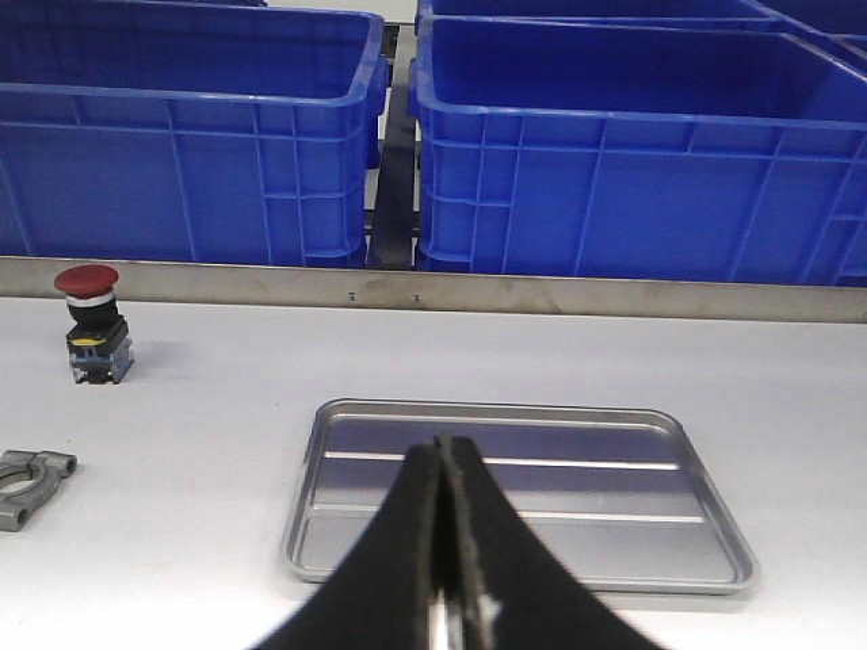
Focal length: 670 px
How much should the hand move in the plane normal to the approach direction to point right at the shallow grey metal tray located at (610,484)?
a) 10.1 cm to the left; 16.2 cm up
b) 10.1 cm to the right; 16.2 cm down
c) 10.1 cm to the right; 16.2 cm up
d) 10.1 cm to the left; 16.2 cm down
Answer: b) 10.1 cm to the right; 16.2 cm down
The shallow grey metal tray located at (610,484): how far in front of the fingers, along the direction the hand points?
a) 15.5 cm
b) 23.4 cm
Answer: b) 23.4 cm
